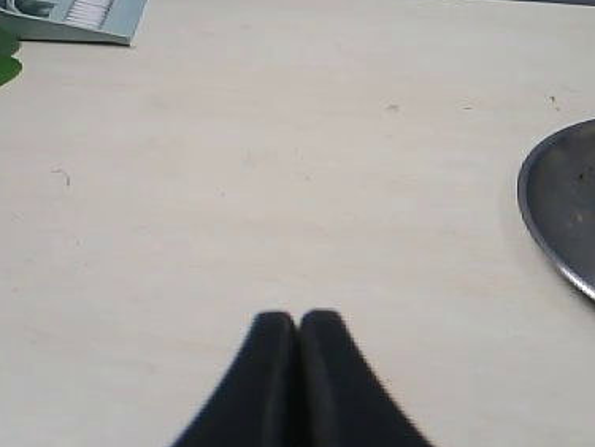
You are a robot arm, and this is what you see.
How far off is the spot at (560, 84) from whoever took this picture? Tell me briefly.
About 546 mm.
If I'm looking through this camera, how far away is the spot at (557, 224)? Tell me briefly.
Estimated at 410 mm.
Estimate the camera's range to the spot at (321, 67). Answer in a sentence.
I'd say 562 mm.
